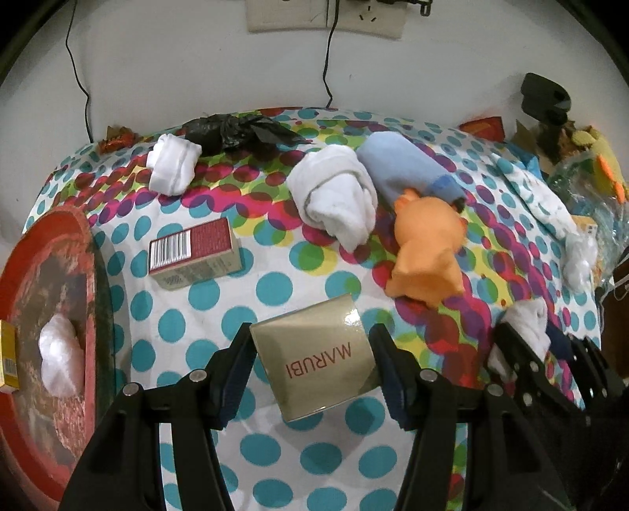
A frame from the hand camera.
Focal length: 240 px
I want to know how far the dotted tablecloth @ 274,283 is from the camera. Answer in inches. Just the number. 6.4
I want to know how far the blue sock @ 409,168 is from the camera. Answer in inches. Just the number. 6.2
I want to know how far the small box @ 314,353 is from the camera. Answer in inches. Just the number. 3.5
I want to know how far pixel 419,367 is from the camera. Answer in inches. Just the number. 3.1
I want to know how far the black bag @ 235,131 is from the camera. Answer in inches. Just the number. 7.0
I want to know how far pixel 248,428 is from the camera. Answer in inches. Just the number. 4.7
